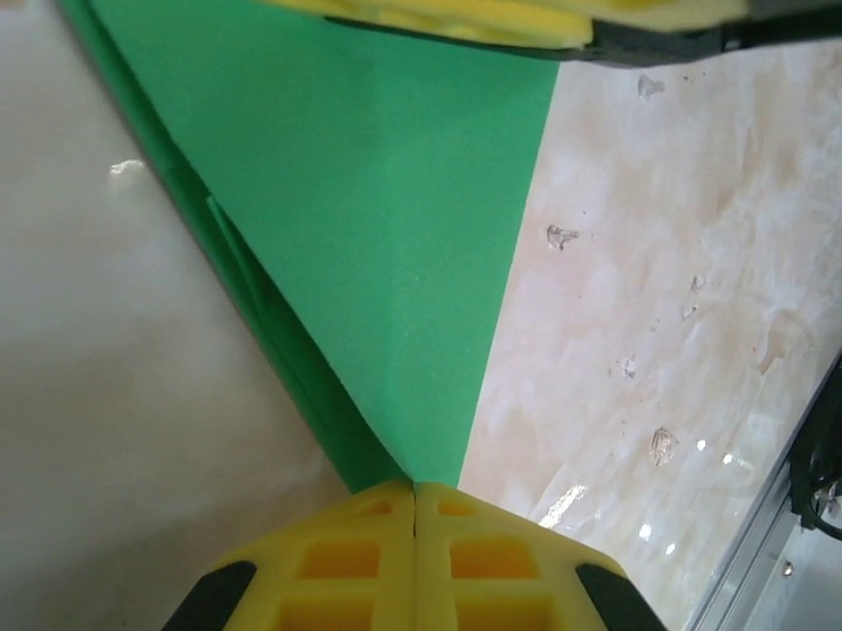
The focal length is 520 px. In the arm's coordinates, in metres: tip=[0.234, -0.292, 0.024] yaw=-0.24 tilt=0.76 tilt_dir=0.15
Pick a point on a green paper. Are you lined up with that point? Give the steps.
Green paper: at (366, 158)
Where the gripper would land if lowered straight down: (386, 490)
Gap right in the picture: about -0.004 m
Gap up in the picture: about 0.061 m
Picture right, in the arm's axes = (cos(yaw), sin(yaw)) = (cos(-0.24), sin(-0.24)) = (0.971, -0.238)
Picture up, in the arm's axes = (-sin(yaw), cos(yaw)) = (0.238, 0.971)
Move = gap right * picture right + gap up * picture up = -0.004 * (0.971, -0.238) + 0.061 * (0.238, 0.971) = (0.011, 0.060) m
New position = tip + move = (0.234, -0.292) + (0.011, 0.060) = (0.245, -0.232) m
Length of the move = sqrt(0.011^2 + 0.060^2) = 0.061 m
Lined up (within 0.02 m)? 0.061 >= 0.02, so no
